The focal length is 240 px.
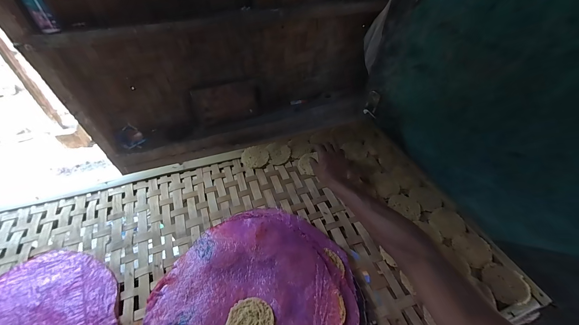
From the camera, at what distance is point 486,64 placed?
52.9 centimetres

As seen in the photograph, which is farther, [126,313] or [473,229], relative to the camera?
[473,229]

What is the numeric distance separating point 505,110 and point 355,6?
1.937ft

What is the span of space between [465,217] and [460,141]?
0.649 ft

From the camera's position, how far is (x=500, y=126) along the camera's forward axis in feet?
1.831

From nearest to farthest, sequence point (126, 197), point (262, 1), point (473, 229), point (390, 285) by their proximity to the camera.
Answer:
1. point (390, 285)
2. point (473, 229)
3. point (126, 197)
4. point (262, 1)

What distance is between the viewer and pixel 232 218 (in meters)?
0.563

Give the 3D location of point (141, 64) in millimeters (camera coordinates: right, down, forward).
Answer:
(-484, -321, 796)

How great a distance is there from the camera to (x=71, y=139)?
193.8 cm

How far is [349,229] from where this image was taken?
0.589 meters

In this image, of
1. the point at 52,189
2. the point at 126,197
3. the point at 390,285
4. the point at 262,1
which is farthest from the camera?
the point at 52,189

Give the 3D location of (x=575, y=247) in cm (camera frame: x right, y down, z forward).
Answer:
(61.7, 18.3, 52.4)

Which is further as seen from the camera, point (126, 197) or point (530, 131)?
point (126, 197)

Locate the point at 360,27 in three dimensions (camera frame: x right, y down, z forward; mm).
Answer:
(286, -543, 981)

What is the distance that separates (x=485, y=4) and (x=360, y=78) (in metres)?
0.608

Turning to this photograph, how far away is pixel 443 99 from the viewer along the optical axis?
634 mm

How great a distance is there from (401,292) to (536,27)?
0.565 meters

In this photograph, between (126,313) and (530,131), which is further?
(530,131)

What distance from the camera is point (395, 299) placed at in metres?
0.487

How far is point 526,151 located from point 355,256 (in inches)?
17.37

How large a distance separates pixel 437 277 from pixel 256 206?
41.1 cm

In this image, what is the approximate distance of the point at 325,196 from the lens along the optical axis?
2.128 feet

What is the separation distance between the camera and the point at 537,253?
59.3cm
